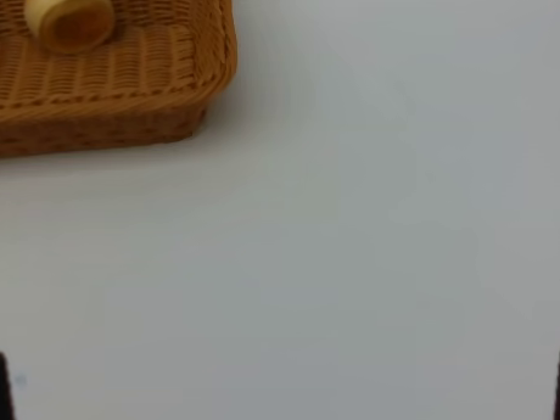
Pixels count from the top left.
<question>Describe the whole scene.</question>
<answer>A brown woven basket sits in the top left corner on a plain, pale grey surface, with a yellowish, rounded object inside it. The rest of the surface is mostly empty. Small dark parts, probably the gripper's fingertips, show at the lower left and lower right edges.</answer>
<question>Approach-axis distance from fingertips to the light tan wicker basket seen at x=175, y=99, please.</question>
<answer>380 millimeters.</answer>
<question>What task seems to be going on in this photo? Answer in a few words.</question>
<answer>Possibly picking or placing an object</answer>
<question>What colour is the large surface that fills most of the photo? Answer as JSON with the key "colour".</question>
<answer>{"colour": "light grey"}</answer>
